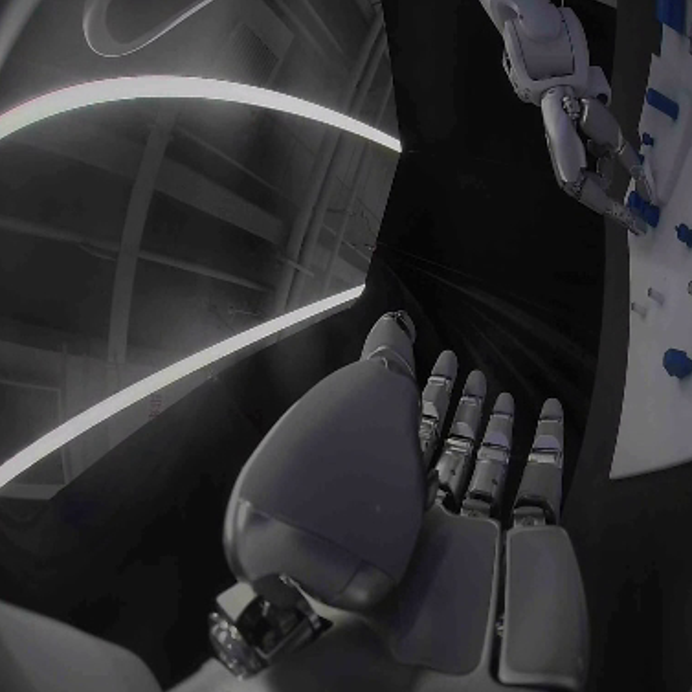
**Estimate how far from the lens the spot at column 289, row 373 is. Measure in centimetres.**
93.1 cm.

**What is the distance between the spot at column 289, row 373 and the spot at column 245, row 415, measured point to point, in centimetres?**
21.5 cm.

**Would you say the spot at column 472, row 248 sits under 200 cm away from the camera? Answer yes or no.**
Yes.

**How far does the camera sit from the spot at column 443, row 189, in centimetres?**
124.1 cm.

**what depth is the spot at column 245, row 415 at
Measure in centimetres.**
78.1 cm.

